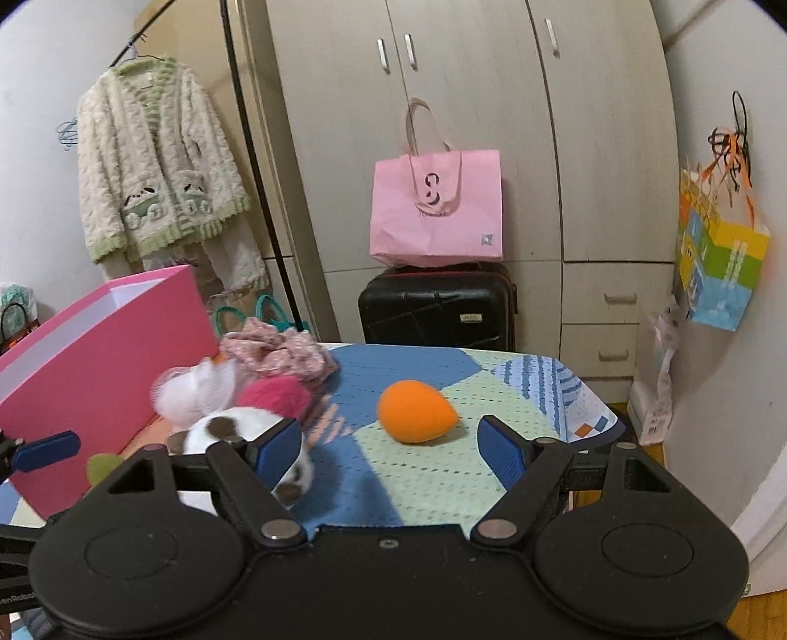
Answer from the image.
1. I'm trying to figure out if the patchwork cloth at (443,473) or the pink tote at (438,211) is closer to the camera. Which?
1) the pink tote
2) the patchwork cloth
2
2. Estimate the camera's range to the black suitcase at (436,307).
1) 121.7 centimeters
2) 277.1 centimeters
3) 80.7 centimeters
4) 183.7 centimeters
3
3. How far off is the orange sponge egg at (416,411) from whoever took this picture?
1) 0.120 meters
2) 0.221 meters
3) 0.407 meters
2
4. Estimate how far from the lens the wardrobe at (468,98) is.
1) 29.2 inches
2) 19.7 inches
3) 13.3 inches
1
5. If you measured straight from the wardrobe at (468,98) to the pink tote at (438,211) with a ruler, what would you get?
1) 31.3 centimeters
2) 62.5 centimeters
1
